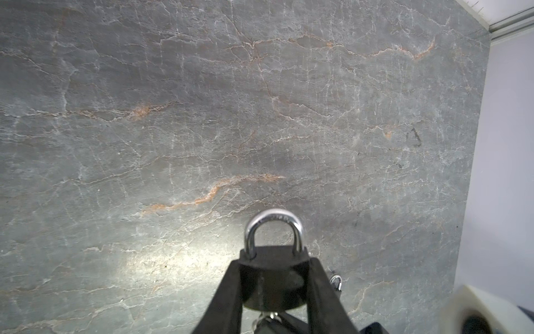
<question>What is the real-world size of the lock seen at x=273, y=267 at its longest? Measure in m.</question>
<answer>~0.045 m.</answer>
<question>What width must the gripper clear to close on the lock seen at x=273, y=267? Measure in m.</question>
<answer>~0.032 m.</answer>
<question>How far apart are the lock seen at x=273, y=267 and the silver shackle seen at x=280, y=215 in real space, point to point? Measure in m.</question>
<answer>~0.022 m.</answer>
